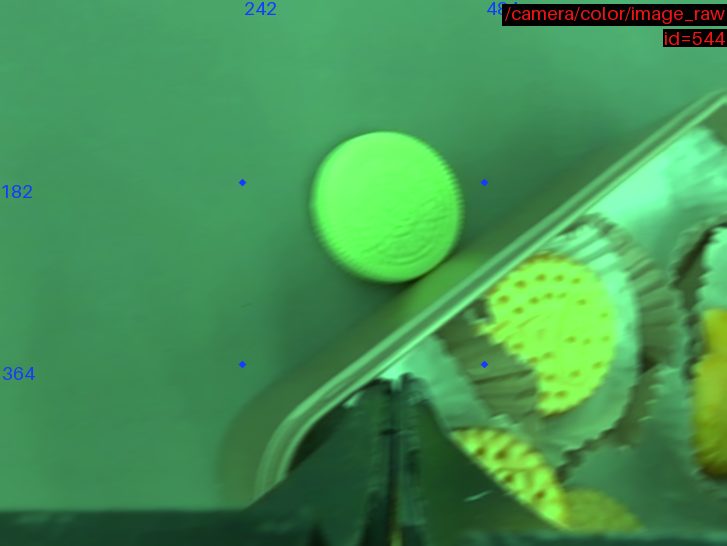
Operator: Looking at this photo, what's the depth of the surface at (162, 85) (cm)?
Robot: About 19.0 cm.
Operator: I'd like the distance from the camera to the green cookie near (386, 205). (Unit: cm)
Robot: About 20.2 cm.
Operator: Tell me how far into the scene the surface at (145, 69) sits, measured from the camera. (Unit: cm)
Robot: About 18.9 cm.
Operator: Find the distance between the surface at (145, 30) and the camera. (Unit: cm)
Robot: About 19.1 cm.
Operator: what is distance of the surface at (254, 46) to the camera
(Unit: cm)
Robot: About 20.1 cm.
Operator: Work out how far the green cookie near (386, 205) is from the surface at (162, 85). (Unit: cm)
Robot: About 6.9 cm.
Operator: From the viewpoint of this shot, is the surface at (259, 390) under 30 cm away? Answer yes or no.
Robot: Yes.
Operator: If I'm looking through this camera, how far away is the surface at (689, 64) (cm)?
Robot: About 25.9 cm.
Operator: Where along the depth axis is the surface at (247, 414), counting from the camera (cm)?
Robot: About 17.6 cm.
